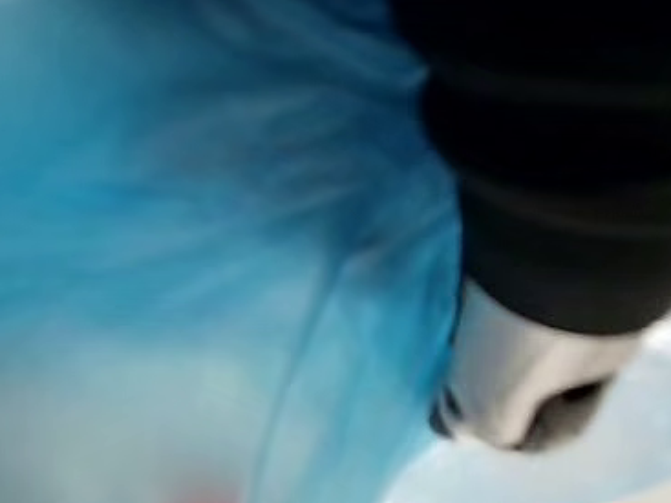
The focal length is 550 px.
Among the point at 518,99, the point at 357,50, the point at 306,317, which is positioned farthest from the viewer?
the point at 306,317

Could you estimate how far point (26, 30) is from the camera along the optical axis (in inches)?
3.80

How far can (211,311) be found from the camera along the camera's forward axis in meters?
0.10

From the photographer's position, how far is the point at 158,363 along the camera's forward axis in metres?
0.10

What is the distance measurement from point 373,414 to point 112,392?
0.184ft

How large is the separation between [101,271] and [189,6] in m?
0.05

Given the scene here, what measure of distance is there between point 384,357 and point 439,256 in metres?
0.03

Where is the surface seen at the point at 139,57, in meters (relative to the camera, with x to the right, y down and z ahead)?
(-0.032, -0.032, 0.090)

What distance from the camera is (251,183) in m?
0.10

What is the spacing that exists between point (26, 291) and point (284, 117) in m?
0.06

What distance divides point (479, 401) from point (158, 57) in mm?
82

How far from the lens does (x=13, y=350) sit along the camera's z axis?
100 mm

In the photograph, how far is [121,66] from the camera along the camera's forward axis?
91 mm

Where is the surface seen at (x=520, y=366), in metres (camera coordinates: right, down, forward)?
(0.030, 0.019, 0.091)

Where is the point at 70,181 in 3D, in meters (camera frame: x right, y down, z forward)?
(-0.048, -0.013, 0.098)

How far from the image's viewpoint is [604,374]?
93 millimetres

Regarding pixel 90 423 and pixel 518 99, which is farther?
pixel 90 423

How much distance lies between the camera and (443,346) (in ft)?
0.39

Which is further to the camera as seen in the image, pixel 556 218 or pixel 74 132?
pixel 74 132

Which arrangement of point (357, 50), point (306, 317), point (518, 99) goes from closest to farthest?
point (518, 99)
point (357, 50)
point (306, 317)

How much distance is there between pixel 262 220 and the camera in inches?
4.08

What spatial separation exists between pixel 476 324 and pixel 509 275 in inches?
0.57

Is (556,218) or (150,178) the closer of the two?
(556,218)
